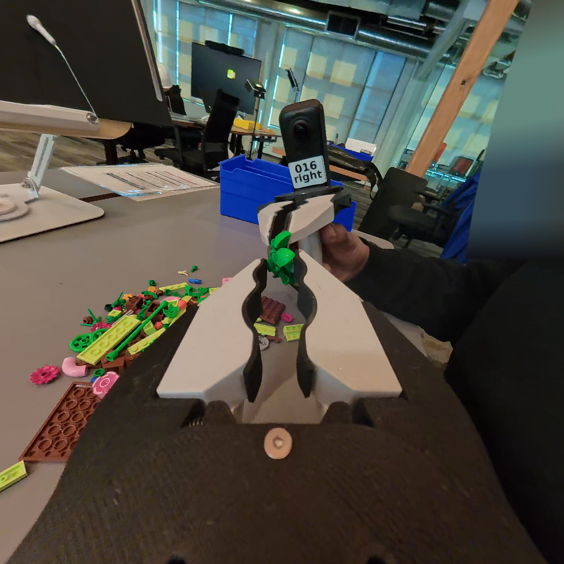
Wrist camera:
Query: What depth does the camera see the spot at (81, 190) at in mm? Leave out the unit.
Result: 444
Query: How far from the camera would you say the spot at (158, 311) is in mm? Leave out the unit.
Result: 226
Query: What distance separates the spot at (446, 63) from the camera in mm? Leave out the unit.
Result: 4192
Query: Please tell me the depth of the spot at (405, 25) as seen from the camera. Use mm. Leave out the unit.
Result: 4003
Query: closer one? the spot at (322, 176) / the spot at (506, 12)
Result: spot at (322, 176)
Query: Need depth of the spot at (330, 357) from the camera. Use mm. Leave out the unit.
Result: 73
